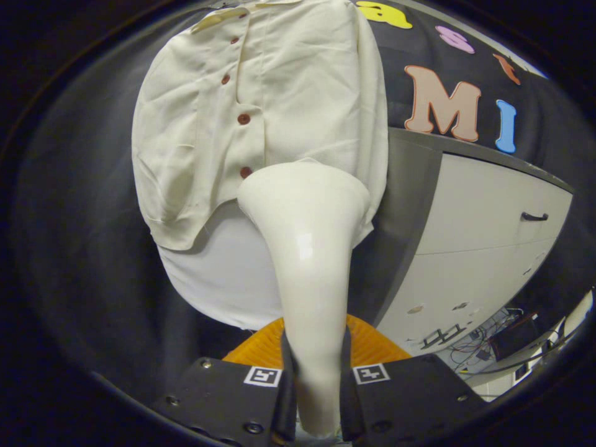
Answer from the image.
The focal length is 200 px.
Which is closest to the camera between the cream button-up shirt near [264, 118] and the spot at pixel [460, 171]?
The spot at pixel [460, 171], it seems.
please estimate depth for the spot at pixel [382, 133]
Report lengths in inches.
8.5 inches.
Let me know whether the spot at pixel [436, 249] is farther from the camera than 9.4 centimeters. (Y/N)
Y
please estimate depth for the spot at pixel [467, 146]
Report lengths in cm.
Maybe 12.1 centimeters.
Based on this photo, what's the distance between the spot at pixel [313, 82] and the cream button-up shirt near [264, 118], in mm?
69 millimeters
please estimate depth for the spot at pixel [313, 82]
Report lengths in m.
It's about 0.159 meters away.
